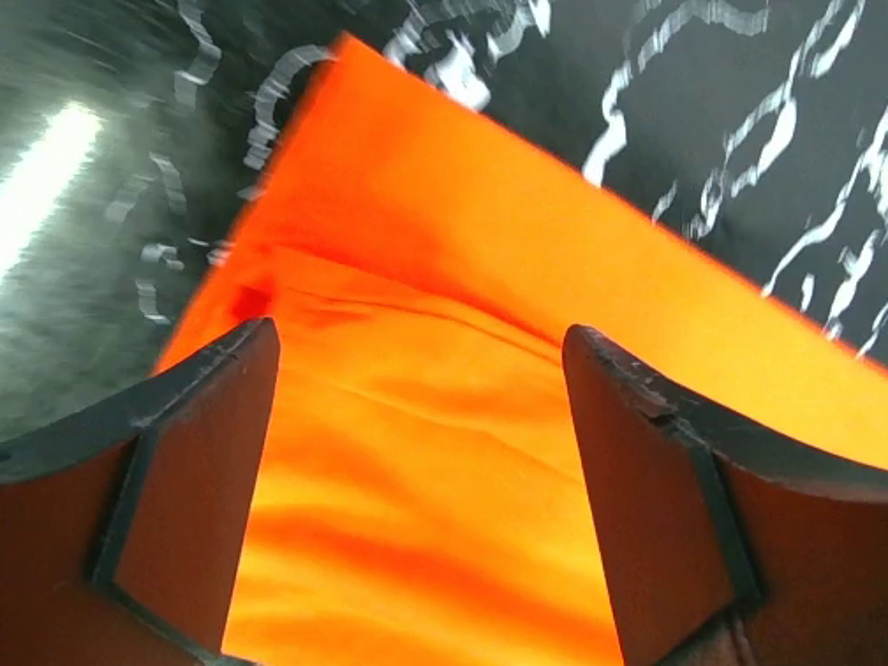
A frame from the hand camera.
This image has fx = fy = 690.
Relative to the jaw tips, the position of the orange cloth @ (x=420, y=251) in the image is higher.
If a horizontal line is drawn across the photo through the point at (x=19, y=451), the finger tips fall above it.
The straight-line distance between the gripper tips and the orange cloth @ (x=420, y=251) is 7 centimeters.
